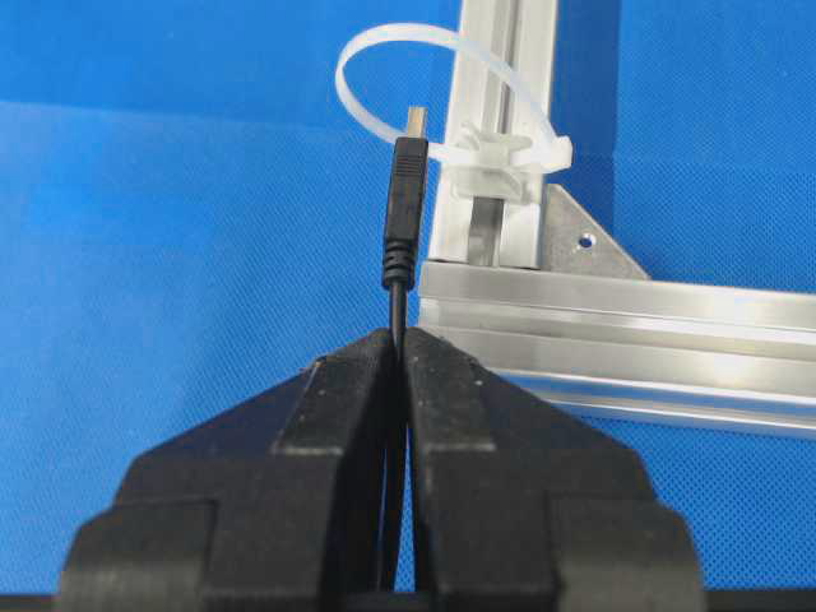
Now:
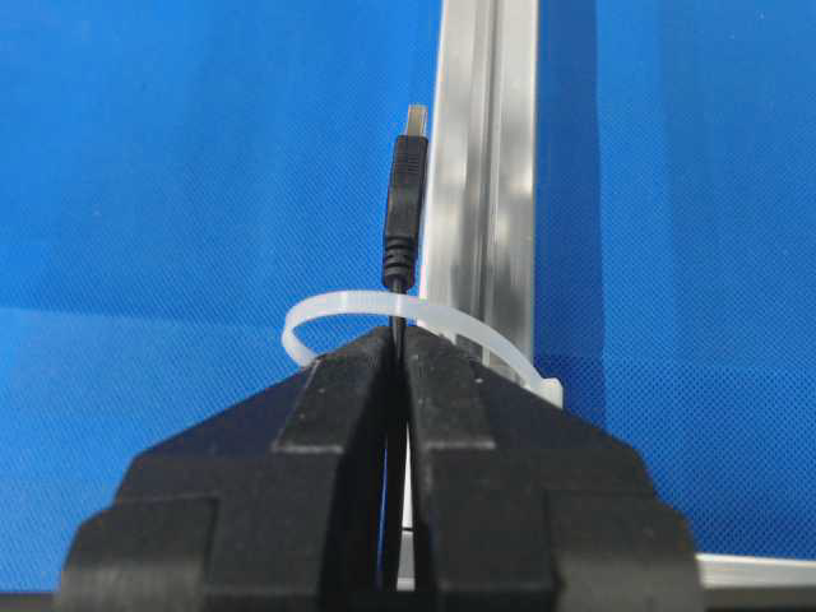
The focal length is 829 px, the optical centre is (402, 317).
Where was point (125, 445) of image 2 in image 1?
[193, 217]
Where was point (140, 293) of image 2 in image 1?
[207, 98]
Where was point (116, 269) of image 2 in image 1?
[186, 78]
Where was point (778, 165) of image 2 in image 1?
out of view
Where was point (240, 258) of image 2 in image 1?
[295, 70]
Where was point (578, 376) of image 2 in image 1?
[591, 169]
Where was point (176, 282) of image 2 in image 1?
[239, 89]
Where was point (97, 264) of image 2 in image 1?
[170, 74]
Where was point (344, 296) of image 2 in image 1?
[389, 26]
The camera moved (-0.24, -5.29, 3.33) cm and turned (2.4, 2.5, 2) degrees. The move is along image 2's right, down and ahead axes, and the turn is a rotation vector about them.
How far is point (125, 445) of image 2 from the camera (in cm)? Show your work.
Match in image 1: (193, 217)
Lens distortion: small
Corrected for the turn = (193, 217) rotated by (-2.4, -2.5, -2) degrees = (152, 259)
Disparity in y = 259 - 445 = -186 px
Pixels from centre = 259 - 317 = -58 px
Depth = (focal length * move down - pixels from centre * move ahead) / disparity = (829 * (-5.29) - (-58) * 3.33) / (-186) = (-4385.41 - (-193.14)) / (-186) = -4192.27 / (-186) = 22.5 cm
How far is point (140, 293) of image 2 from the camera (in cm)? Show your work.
Match in image 1: (207, 98)
Lens distortion: small
Corrected for the turn = (207, 98) rotated by (-2.4, -2.5, -2) degrees = (164, 140)
Disparity in y = 140 - 293 = -153 px
Pixels from centre = 140 - 317 = -177 px
Depth = (focal length * move down - pixels from centre * move ahead) / disparity = (829 * (-5.29) - (-177) * 3.33) / (-153) = (-4385.41 - (-589.41)) / (-153) = -3796 / (-153) = 24.8 cm
